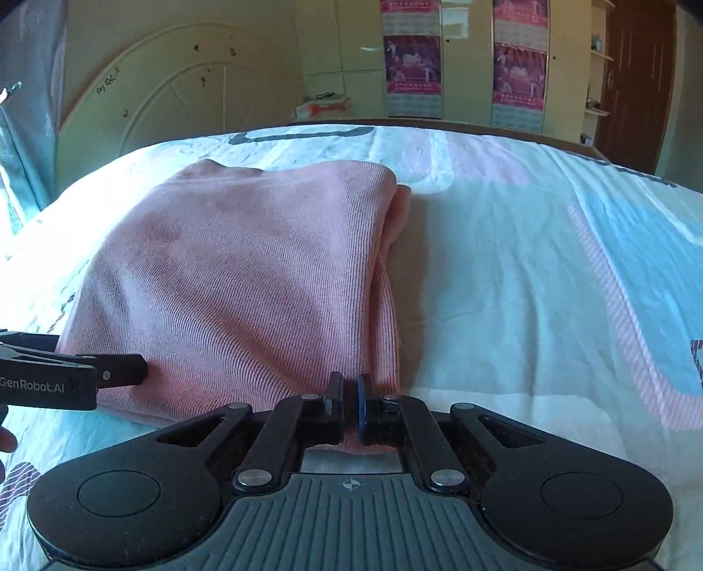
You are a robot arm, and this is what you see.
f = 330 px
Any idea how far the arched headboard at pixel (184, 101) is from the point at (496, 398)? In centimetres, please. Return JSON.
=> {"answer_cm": 138.1}
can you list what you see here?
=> there's a folded pink knit garment, a patterned bed sheet, black grippers, a blue curtain, cream cabinets with pink posters, some shelves and a brown door.
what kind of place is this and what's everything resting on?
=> it looks like a bedroom, with things resting on a bed covered by a light patterned sheet.
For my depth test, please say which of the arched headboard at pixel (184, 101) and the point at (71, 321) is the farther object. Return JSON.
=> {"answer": "arched headboard at pixel (184, 101)"}
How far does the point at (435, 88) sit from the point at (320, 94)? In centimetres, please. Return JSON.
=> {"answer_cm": 84.0}
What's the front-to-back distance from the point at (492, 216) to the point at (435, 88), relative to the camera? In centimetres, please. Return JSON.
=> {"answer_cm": 160.5}
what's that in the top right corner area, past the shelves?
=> a brown door
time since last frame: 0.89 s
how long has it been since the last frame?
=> 0.89 s
